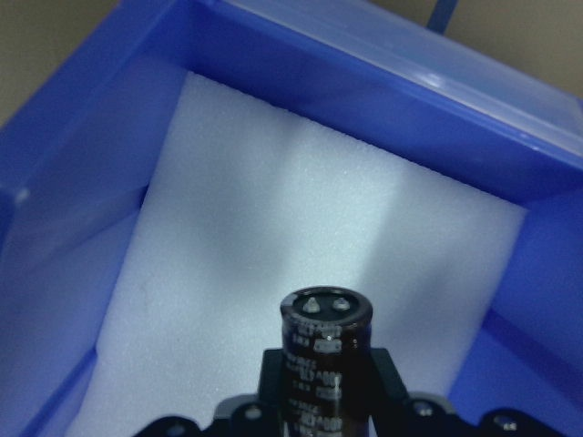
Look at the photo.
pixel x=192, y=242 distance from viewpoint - 0.233 meters.
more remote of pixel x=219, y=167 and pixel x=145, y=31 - Pixel x=219, y=167.
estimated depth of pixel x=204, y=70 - 0.216 meters.
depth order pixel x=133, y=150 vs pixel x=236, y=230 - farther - Pixel x=236, y=230.
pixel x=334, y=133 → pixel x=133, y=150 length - 0.104 meters.
